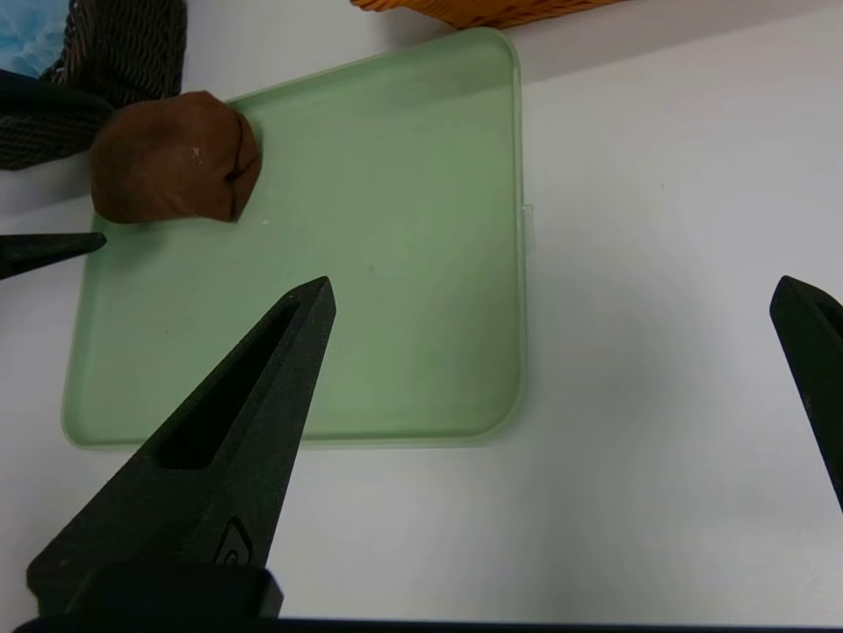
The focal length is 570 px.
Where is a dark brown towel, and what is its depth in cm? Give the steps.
Pixel: (175, 150)
Endpoints: (90, 158), (260, 155)
Size in the image = sqrt((260 - 90)^2 + (158 - 155)^2) = 170 px
Physical size ≈ 12.5 cm
Depth = focal length * physical size / size in the image = 570 * 12.5 / 170 = 41.9 cm
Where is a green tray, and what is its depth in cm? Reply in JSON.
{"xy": [381, 209], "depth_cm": 38.3}
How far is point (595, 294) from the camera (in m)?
0.32
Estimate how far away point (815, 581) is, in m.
0.25
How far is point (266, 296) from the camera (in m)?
0.40
